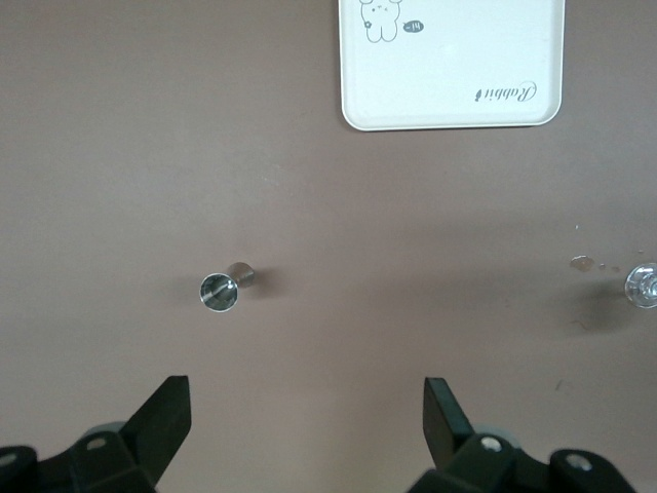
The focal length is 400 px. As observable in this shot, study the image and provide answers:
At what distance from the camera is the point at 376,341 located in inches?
24.00

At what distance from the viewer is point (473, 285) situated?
59.8 centimetres

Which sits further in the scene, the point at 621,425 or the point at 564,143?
the point at 621,425

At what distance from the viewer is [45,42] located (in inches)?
21.83

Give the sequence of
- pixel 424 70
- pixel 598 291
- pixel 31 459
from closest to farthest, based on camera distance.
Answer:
pixel 31 459 < pixel 424 70 < pixel 598 291

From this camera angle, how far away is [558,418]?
2.050 ft

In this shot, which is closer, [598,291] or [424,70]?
[424,70]

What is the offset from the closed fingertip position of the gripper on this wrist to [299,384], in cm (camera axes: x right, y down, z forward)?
(-4.0, 14.6, 45.5)

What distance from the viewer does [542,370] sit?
61.5cm

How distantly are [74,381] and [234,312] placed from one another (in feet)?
0.918

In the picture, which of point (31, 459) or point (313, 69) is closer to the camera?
point (31, 459)

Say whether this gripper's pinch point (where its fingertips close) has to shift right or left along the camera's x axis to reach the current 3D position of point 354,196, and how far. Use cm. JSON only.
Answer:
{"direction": "right", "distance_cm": 4.4}

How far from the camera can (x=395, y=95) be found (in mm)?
560

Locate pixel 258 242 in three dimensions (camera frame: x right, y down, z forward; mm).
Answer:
(-109, -12, 591)

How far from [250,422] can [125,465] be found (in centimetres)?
57.9

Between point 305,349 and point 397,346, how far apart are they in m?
0.142

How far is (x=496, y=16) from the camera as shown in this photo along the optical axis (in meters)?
0.547

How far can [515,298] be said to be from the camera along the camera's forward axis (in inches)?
23.64

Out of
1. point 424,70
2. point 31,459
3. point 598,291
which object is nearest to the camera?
point 31,459

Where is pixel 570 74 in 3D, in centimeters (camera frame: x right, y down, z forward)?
(33.8, -25.0, 55.8)

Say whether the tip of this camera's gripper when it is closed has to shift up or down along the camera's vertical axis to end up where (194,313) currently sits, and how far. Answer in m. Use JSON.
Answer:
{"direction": "down", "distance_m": 0.033}

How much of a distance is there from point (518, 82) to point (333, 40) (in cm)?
26.9

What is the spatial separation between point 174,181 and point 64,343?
30.8 cm

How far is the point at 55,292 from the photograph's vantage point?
0.600 metres

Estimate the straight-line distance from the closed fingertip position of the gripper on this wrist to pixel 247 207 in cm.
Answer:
45.2

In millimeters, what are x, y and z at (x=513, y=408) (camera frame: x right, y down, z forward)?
(287, 248, 623)

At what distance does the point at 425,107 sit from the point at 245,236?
31.9 centimetres
